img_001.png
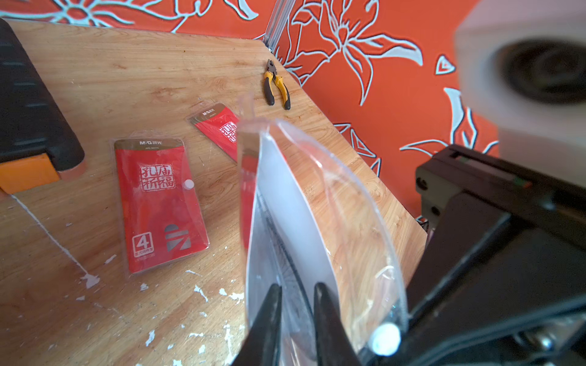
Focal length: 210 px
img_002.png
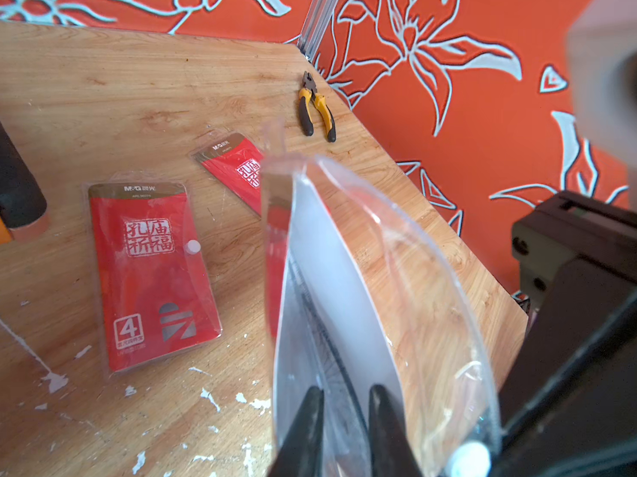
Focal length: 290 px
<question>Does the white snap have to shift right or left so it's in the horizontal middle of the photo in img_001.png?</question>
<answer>left</answer>
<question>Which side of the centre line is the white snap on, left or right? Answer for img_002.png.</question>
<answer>right</answer>
